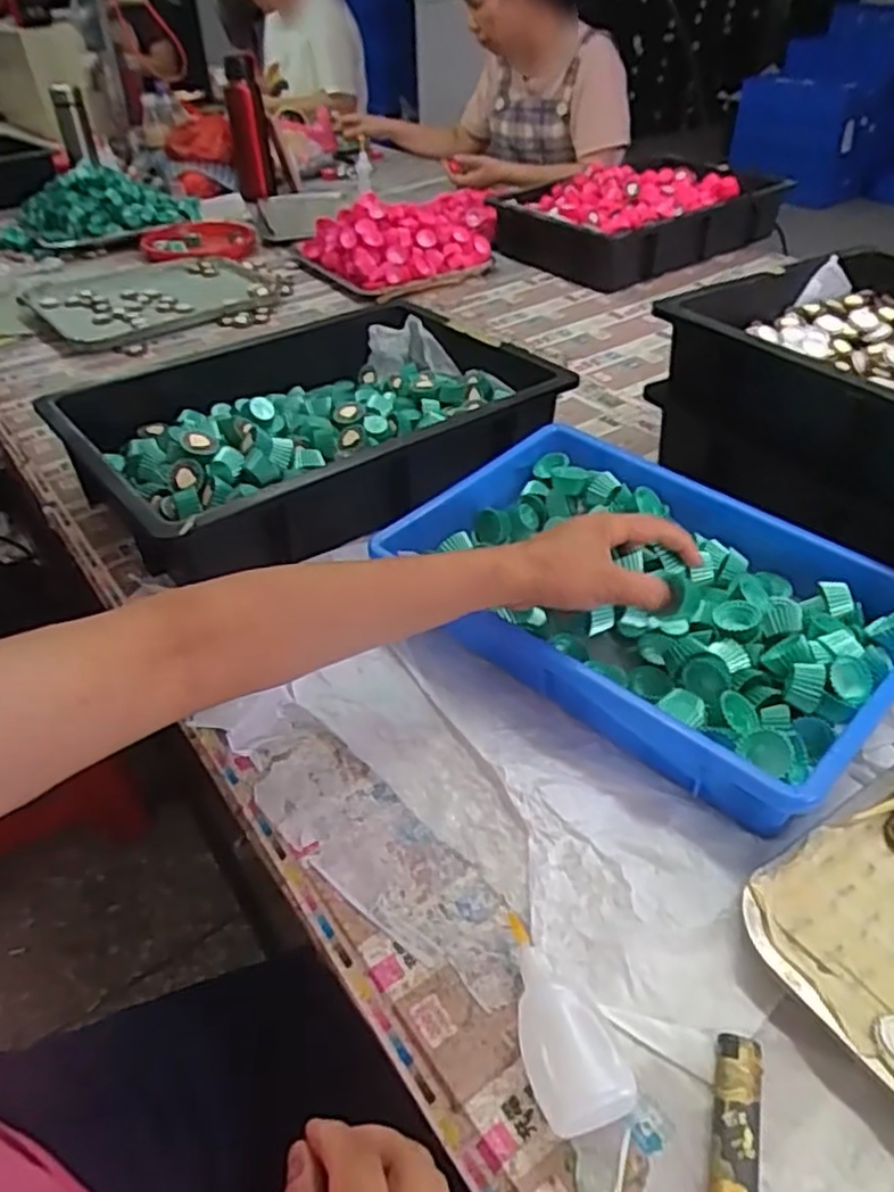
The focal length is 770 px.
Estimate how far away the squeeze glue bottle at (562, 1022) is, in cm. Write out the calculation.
Edge pixels: (508, 913), (618, 1122)
Physical size: about 11.8 cm
Size in pixels = sqrt((618 - 508)^2 + (1122 - 913)^2) = 236 px
Distance = focal length * physical size / size in pixels = 770 * 11.8 / 236 = 38.5 cm
